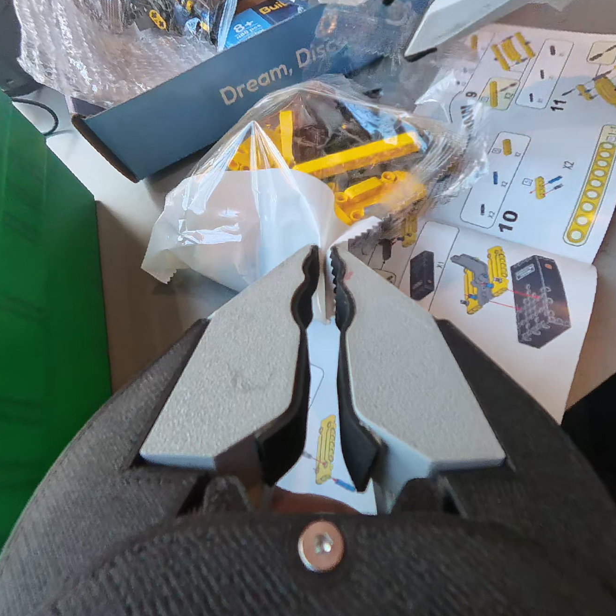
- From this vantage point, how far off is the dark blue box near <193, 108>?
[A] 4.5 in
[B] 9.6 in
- [B] 9.6 in
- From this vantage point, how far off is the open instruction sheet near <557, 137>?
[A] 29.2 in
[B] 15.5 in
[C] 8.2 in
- [C] 8.2 in
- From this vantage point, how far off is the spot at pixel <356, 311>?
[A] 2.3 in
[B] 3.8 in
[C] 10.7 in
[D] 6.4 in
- [B] 3.8 in
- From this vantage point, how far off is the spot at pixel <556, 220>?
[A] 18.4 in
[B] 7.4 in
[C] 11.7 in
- [B] 7.4 in
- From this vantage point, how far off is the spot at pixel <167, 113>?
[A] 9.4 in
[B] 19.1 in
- [A] 9.4 in
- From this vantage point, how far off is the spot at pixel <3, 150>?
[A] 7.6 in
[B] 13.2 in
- [A] 7.6 in
